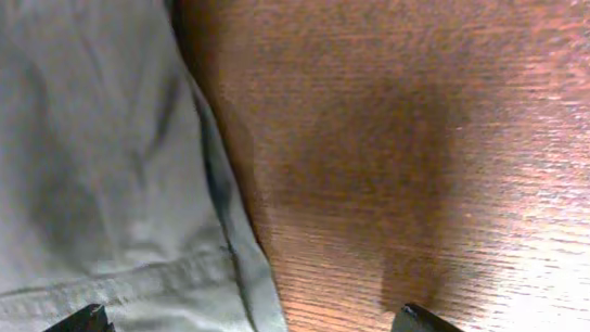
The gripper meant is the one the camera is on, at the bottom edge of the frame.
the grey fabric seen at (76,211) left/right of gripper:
Left
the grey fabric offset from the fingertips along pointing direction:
0.060m
